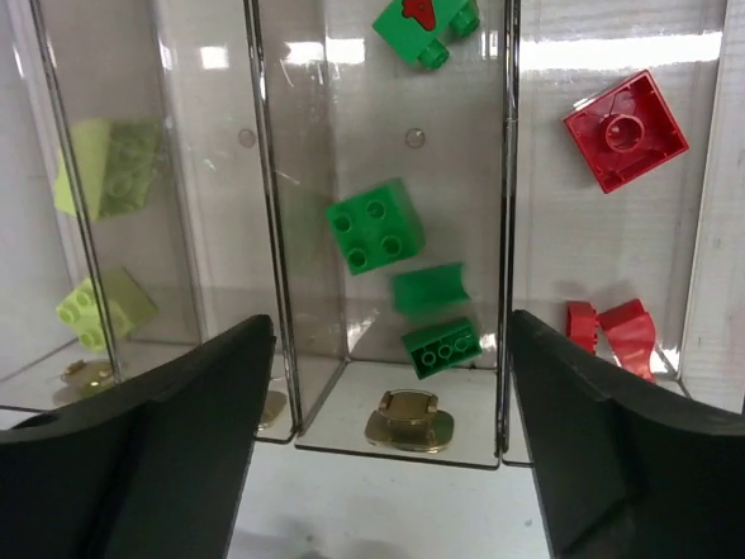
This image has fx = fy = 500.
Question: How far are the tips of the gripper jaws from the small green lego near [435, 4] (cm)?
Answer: 10.7 cm

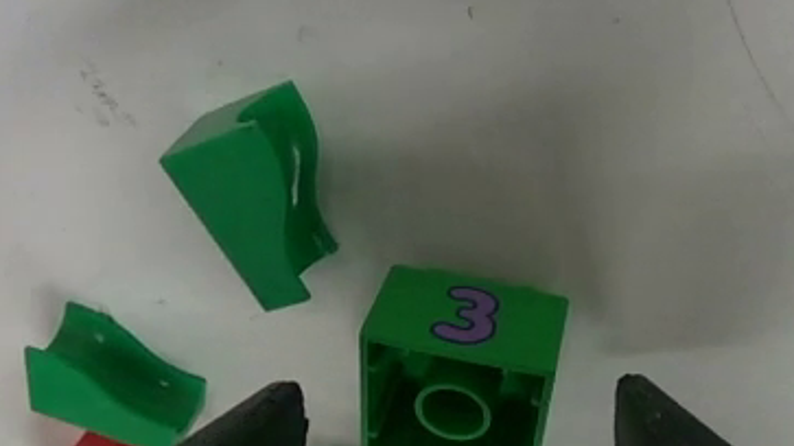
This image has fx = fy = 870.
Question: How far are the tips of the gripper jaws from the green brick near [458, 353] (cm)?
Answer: 1.6 cm

